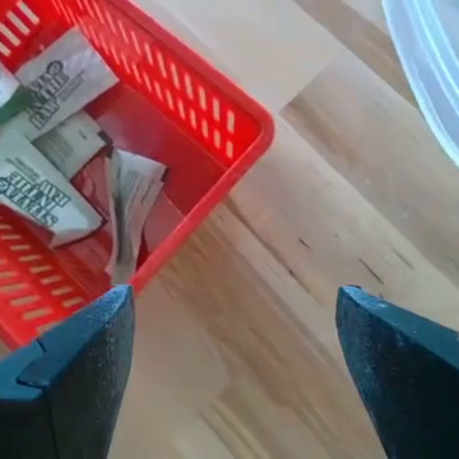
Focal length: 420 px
how much further does the gripper need to advance to be level with the packet seen at (9, 177)
A) 4.7 centimeters B) 8.7 centimeters
B
Relative to my fingertips, how far to the side is the basket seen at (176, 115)?
A) 2.1 centimeters to the left B) 2.1 centimeters to the right
A
how about the basket, up or down from the gripper's centerline in the gripper cam?
A) up B) down
A
The packet seen at (9, 177) is on the left or the right of the end effector?
A) left B) right
A
Quick check: fingertips to the basket, along the approach axis, how far?
A) 15.6 centimeters B) 6.6 centimeters C) 4.3 centimeters D) 10.1 centimeters
D
To aim at the packet seen at (9, 177), must I shift up or down in what my camera sees?
A) up B) down
A
